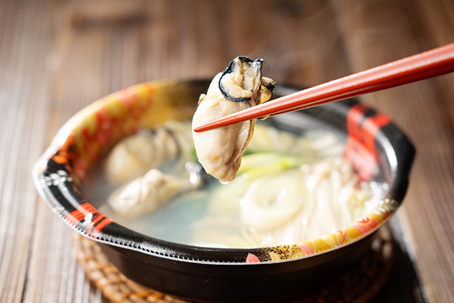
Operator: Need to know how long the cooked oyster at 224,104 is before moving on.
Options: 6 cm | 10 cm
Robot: 6 cm
